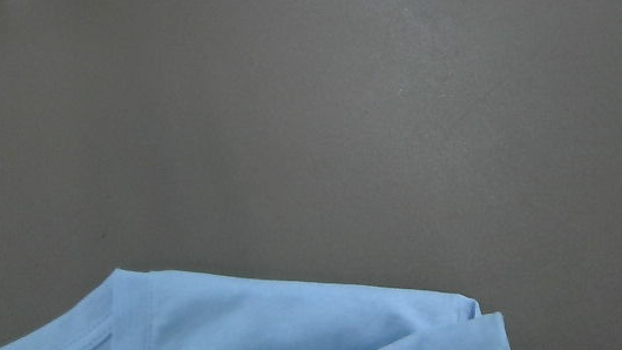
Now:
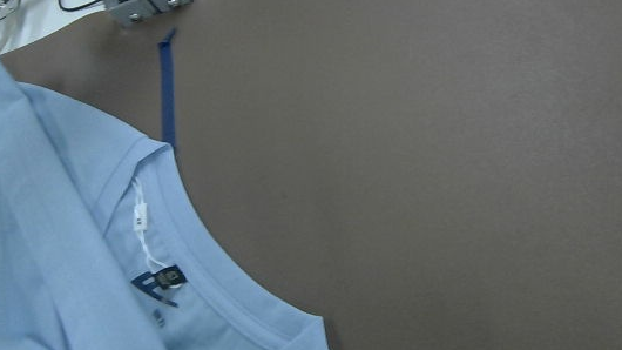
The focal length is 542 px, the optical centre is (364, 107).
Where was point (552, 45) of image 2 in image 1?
[407, 55]
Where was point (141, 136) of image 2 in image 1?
out of view
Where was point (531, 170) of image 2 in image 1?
[381, 197]
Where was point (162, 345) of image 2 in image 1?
out of view
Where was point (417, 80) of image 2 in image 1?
[263, 94]
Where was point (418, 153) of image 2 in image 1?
[261, 179]
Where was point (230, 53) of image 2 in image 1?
[45, 59]
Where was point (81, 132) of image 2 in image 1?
out of view
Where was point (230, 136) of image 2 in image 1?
[42, 163]
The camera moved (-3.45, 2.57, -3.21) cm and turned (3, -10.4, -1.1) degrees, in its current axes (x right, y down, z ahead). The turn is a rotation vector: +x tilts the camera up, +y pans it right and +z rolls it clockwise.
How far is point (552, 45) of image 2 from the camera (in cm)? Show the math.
In image 1: (407, 55)
Lens distortion: small
Without the rotation = (407, 55) rotated by (-3, 10.4, 1.1) degrees = (509, 84)
Shift in x = 509 - 552 = -43 px
Pixels from centre = 509 - 364 = 145 px
Depth = (focal length * move right - pixels from centre * move ahead) / shift = (542 * (-3.45) - 145 * (-3.21)) / (-43) = (-1869.9 - (-465.45)) / (-43) = -1404.45 / (-43) = 32.7 cm
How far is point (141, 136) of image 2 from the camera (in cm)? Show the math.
In image 1: out of view, so can't triangulate
Depth by eye ≈ 37.6 cm
